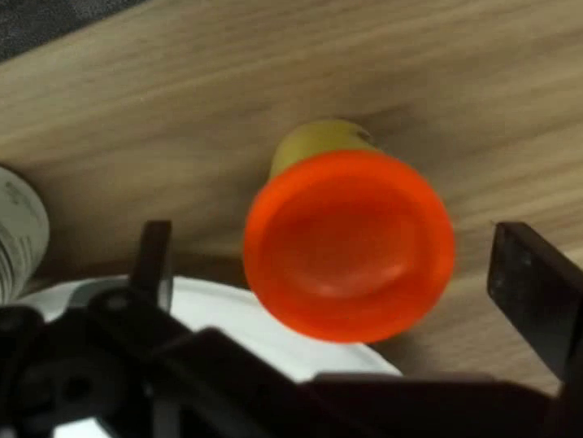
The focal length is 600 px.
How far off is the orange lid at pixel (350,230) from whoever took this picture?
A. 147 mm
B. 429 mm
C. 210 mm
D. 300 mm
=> A.
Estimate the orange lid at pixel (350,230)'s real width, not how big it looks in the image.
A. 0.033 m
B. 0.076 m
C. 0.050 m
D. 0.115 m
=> C.
